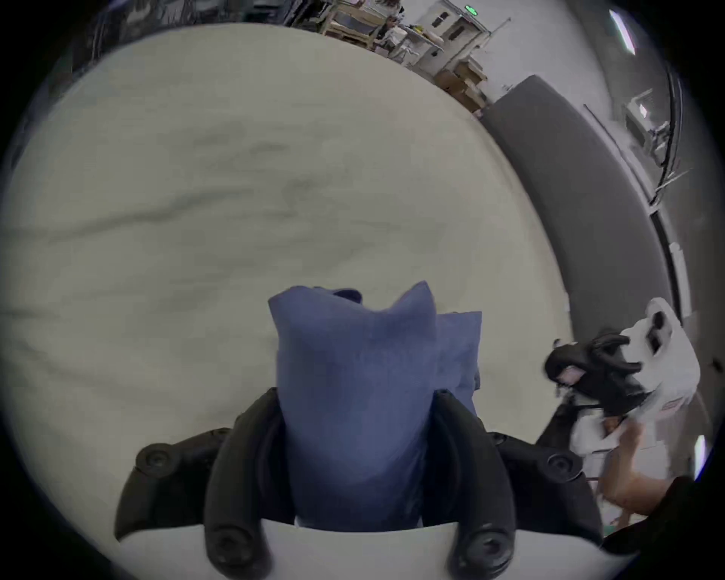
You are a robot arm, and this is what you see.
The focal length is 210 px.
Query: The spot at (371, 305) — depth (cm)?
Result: Approximately 19.4 centimeters
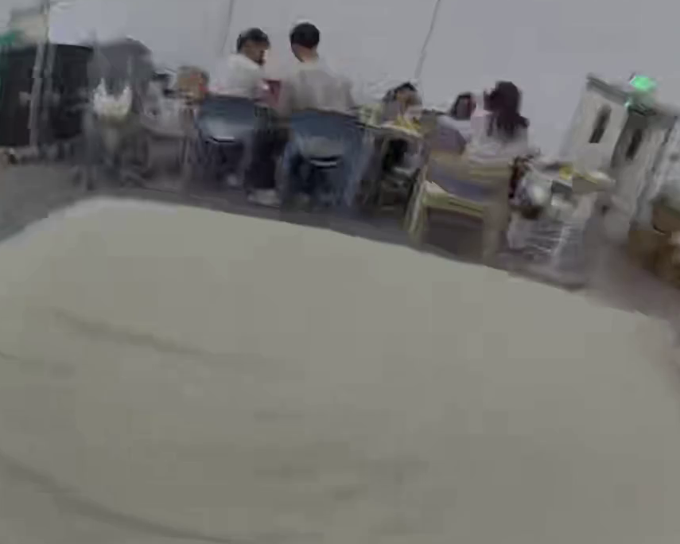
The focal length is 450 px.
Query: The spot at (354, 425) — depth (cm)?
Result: Approximately 56.6 centimeters
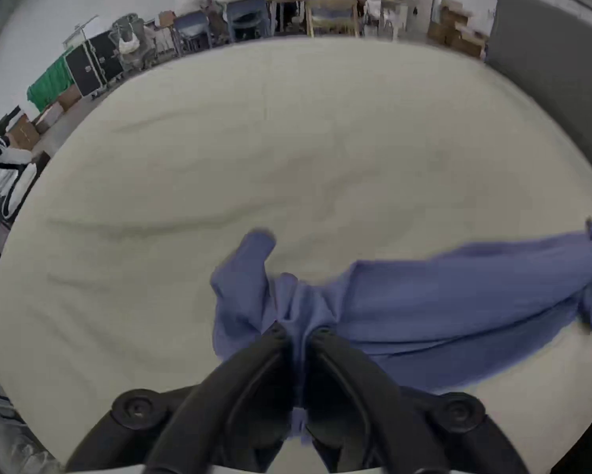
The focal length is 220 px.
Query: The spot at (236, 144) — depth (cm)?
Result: Approximately 32.2 centimeters
